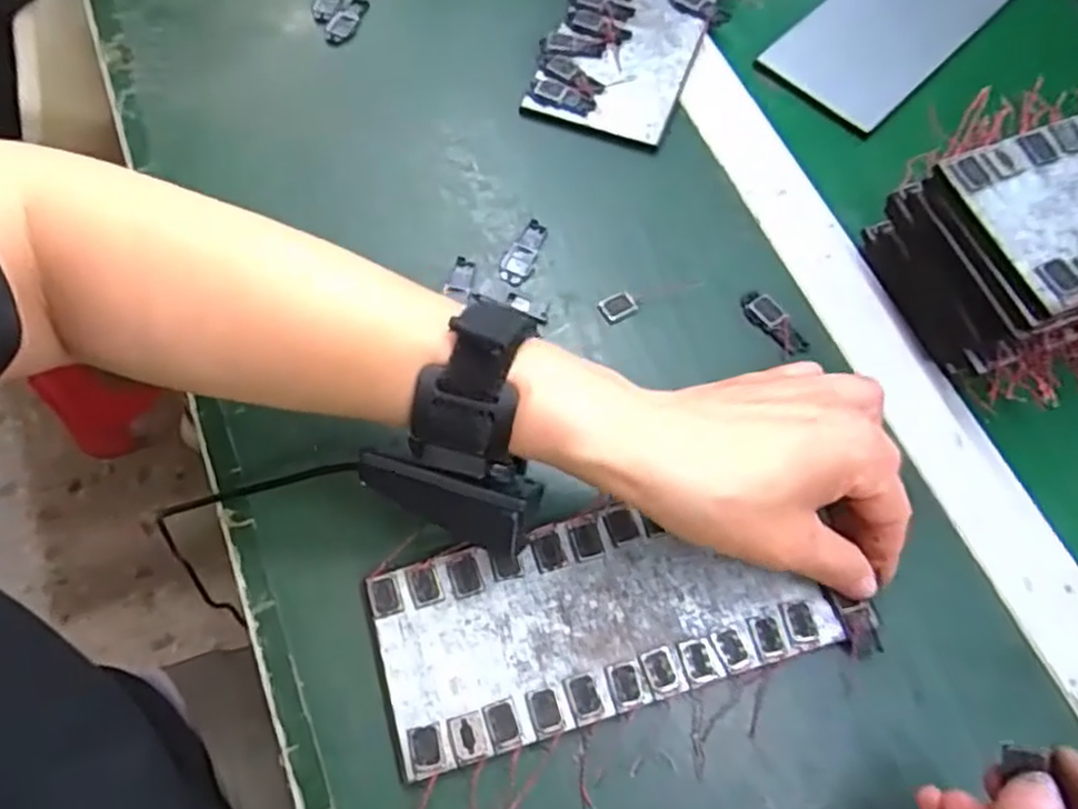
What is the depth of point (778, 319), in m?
0.39
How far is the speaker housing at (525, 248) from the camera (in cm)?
40.9
